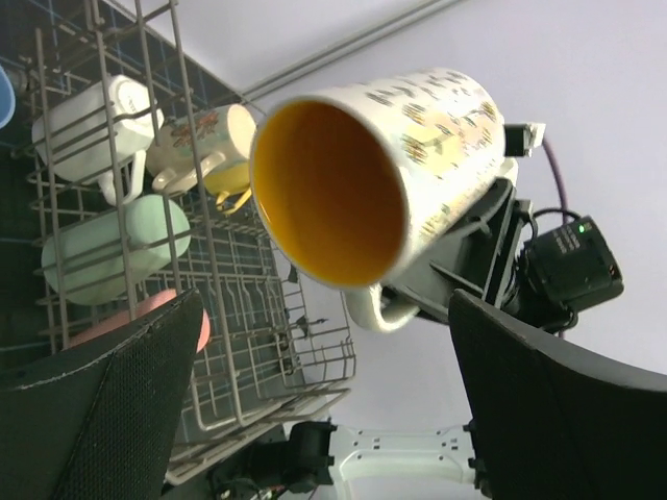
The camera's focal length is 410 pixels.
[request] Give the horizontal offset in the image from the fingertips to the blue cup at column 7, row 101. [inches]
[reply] Close to 9.8 inches left.
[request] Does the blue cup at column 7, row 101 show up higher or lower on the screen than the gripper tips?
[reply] The blue cup at column 7, row 101 is higher in the photo.
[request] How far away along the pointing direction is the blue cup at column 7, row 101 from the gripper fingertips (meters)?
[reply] The blue cup at column 7, row 101: 0.213 meters.
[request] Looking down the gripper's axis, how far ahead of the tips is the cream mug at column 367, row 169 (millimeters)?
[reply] Roughly 77 millimeters.
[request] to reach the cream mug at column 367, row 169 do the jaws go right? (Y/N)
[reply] Y
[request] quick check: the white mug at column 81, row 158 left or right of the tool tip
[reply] The white mug at column 81, row 158? left.
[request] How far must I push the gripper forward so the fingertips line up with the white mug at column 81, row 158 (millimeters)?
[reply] 247 millimeters more.
